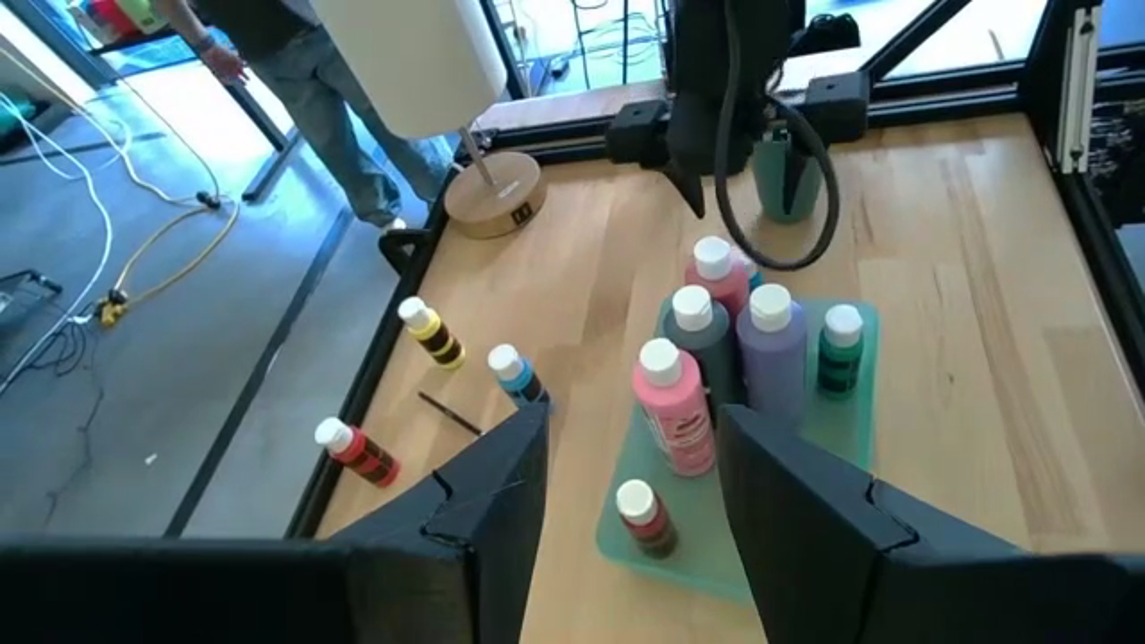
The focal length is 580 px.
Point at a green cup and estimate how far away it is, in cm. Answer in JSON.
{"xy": [770, 181], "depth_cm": 60.5}
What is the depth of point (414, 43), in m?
0.568
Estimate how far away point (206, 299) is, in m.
2.373
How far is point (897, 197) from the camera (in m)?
0.625
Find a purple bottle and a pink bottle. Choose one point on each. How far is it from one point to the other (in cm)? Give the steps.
Purple bottle: pixel (773, 321), depth ≈ 39.4 cm
Pink bottle: pixel (666, 374), depth ≈ 39.5 cm
Offset in the image plane ≈ 8.2 cm
Depth offset = 39.5 − 39.4 = 0.1 cm
Total distance = √(offset in the image plane² + depth offset²) = √(8.2² + 0.1²) = 8.2 cm
